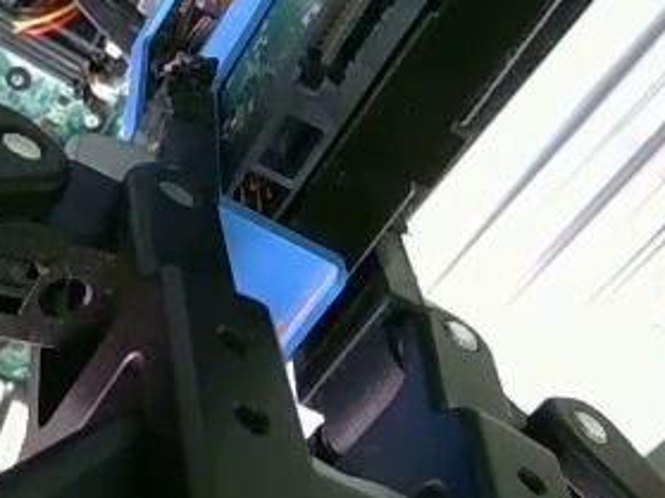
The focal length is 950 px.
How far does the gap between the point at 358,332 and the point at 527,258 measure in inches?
15.09

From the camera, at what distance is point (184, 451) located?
7.4 centimetres

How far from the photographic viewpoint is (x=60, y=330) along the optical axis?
0.356 ft

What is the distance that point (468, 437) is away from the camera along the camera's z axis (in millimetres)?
101

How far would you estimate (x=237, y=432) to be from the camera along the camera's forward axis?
0.079 metres

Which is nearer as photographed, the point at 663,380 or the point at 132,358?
the point at 132,358

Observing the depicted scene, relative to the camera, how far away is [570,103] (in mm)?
464

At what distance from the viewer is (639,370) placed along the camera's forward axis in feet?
1.803

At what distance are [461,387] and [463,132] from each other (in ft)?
0.116

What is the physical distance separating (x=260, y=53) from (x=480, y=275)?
379 millimetres

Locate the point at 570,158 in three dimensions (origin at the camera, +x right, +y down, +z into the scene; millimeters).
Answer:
(113, -44, 479)

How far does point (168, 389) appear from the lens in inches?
3.19

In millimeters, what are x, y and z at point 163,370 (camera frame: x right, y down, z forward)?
(-15, 11, 84)

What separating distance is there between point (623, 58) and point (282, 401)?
1.322 feet

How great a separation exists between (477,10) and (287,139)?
0.030m

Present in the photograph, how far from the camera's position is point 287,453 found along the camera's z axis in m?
0.081

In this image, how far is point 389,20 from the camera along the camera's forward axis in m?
0.125

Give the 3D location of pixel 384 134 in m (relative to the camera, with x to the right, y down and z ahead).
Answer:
(0.007, -0.016, 0.131)

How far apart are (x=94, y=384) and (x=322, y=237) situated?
0.046 metres
